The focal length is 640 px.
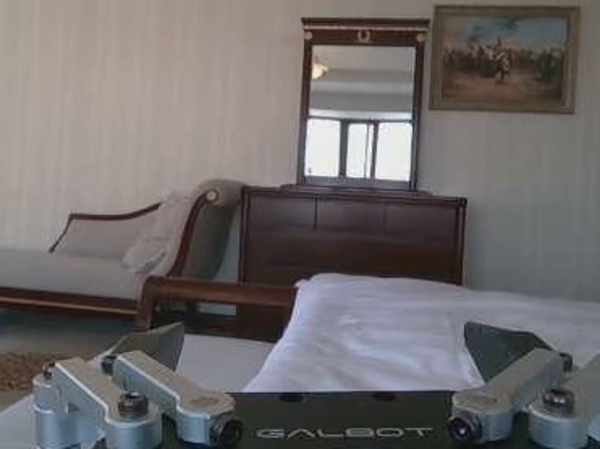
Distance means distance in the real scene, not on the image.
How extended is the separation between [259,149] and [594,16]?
79.74 inches

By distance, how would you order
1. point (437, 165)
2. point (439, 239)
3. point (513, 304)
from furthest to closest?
point (437, 165) → point (439, 239) → point (513, 304)

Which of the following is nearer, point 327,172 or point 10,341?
point 10,341

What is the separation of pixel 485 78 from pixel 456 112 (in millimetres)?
248

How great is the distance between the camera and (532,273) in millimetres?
3597

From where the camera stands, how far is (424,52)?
361.3cm

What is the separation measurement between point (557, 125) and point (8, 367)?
3056 millimetres

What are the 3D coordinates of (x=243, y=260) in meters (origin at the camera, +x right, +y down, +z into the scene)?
(-0.295, 0.186, 3.323)

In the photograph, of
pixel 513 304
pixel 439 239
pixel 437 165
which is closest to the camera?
pixel 513 304

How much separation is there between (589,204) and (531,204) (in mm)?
311

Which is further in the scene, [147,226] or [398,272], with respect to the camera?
[147,226]

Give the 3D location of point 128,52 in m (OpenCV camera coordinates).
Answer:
(-1.054, -1.060, 3.847)

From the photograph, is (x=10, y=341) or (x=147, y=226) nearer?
(x=10, y=341)

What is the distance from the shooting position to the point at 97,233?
3783 millimetres

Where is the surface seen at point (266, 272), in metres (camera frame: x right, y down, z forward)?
(-0.176, 0.243, 3.306)

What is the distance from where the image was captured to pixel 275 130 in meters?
3.753

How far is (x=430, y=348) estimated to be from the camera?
1020 mm

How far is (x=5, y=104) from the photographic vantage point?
396.7cm

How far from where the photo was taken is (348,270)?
3247 millimetres

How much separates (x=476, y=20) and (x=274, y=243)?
5.620ft

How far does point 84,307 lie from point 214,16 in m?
1.850

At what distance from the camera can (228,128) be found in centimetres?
378.9

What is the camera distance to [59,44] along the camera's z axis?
3.903 metres
